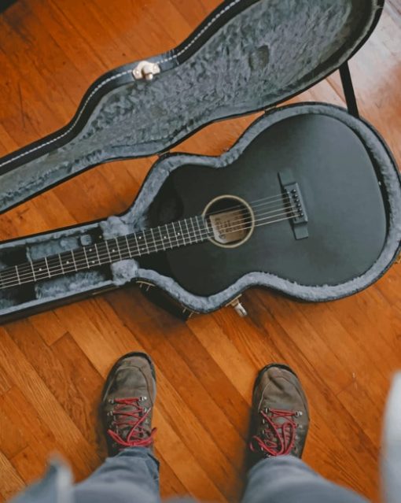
Can you estimate how long the acoustic guitar body is, in m? Return JSON.
=> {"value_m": 0.49}
Please report the distance between the lens and the red shoelace seen at column 132, row 422. Report lengths in m. Return JSON.
=> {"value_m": 1.52}
Does the shoe seen at column 129, row 403 stretch wider than 0.05 meters? Return JSON.
=> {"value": true}
From end to end, how long is the guitar bridge, in m? Return JSON.
=> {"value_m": 0.14}
Tell me the distance from the camera to the shoe seen at column 129, row 403. Report lengths in m. Return JSON.
=> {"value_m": 1.53}
